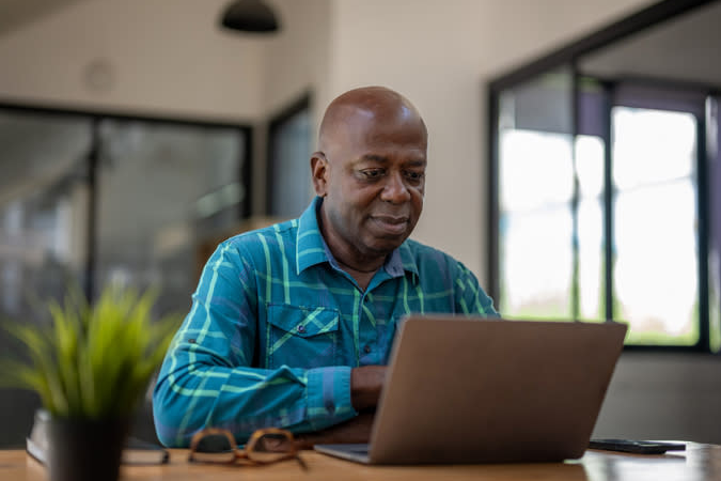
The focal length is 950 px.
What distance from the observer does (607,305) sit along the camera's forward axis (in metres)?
4.71

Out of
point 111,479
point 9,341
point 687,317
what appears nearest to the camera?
point 111,479

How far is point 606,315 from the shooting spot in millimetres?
4728

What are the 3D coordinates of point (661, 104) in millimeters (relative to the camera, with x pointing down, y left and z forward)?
(-695, -1538, 4839)

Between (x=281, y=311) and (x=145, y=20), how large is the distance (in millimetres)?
5111

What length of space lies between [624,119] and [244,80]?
298cm

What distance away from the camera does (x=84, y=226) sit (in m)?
6.44

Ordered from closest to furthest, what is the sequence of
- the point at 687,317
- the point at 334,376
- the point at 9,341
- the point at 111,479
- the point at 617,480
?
the point at 111,479, the point at 617,480, the point at 334,376, the point at 687,317, the point at 9,341

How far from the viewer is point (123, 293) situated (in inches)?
38.6

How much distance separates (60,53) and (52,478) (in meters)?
5.82

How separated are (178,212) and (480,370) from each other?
18.5 feet

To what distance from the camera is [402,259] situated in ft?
6.72

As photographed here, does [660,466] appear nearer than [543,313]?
Yes

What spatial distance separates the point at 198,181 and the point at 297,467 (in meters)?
5.70

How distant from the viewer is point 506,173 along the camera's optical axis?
18.4 ft

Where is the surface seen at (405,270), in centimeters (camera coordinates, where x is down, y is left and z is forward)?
(7, -10, 203)

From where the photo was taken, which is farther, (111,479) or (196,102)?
(196,102)

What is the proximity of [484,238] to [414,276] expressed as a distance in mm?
3670

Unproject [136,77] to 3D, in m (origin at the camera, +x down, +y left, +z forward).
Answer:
(-1.11, 1.53, 6.47)

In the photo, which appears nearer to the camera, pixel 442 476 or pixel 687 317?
pixel 442 476

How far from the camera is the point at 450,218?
5.56m

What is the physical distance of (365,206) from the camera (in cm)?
190

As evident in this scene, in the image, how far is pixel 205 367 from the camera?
5.30 feet
